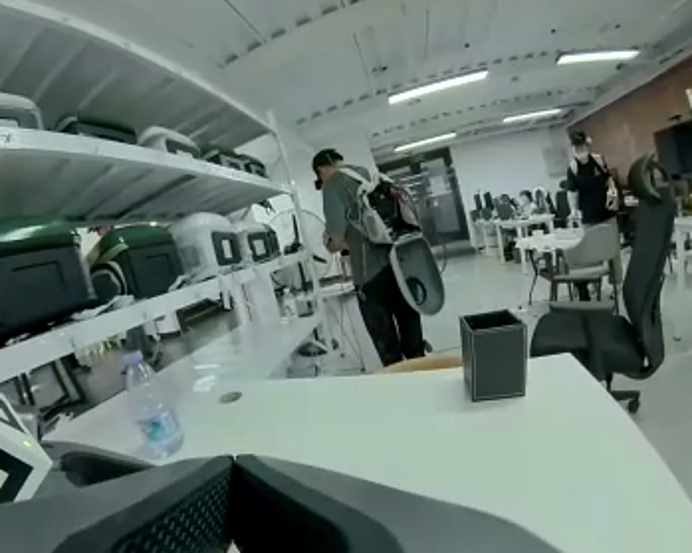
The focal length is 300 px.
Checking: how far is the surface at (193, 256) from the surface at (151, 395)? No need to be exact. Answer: Approx. 70 cm
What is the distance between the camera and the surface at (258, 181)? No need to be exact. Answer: Approx. 138 cm
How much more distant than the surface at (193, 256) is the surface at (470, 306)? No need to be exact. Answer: Approx. 225 cm
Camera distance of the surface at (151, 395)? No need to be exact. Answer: Approx. 39 cm
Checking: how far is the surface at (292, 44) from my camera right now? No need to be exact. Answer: Approx. 227 cm
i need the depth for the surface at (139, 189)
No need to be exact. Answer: Approx. 91 cm
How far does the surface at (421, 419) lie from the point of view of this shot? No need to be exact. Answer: Approx. 46 cm
